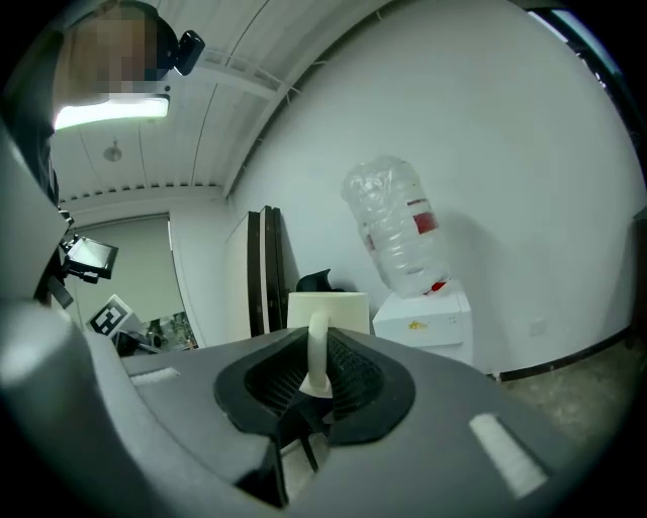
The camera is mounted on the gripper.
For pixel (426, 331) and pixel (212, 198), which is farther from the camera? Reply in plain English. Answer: Pixel (212, 198) is the farther one.
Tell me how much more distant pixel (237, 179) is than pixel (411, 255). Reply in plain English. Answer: Roughly 1706 millimeters farther from the camera.
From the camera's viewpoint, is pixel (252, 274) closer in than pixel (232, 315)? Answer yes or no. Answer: Yes.
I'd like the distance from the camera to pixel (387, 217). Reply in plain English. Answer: Its depth is about 434 millimeters.
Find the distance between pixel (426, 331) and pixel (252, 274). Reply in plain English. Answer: Approximately 1213 millimeters.
